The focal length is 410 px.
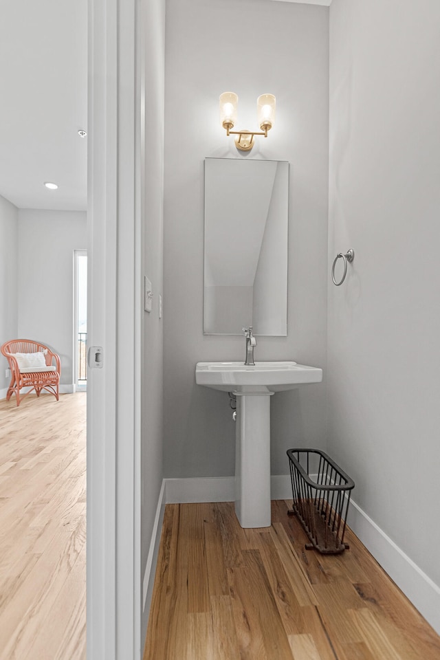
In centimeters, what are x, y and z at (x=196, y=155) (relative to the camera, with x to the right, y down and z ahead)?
(-12, -94, 220)

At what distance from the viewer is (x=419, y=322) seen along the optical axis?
1393mm

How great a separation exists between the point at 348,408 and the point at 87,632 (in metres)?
1.41

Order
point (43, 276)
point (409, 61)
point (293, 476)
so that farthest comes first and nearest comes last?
point (43, 276), point (293, 476), point (409, 61)

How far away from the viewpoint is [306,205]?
228 centimetres

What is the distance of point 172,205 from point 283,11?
4.04ft

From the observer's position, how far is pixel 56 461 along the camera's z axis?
2742 millimetres

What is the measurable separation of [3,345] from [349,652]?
5.14 metres

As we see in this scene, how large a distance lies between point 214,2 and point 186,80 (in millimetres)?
458

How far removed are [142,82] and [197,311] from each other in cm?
123

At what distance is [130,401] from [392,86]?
154cm

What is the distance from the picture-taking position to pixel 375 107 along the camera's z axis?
5.70 ft

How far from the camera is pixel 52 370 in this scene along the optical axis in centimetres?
525

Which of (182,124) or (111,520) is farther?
(182,124)

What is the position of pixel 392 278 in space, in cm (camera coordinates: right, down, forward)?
(67, -20, 157)

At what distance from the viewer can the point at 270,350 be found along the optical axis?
2.26 m

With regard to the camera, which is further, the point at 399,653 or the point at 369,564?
the point at 369,564

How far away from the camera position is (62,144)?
3938 millimetres

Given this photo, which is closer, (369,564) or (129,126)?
(129,126)

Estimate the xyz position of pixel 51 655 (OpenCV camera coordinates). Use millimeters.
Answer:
(-467, 901, 1132)

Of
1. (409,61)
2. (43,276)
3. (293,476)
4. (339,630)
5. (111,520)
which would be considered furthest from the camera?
(43,276)

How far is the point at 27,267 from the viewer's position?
575cm

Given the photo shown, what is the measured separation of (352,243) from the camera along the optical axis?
196 cm
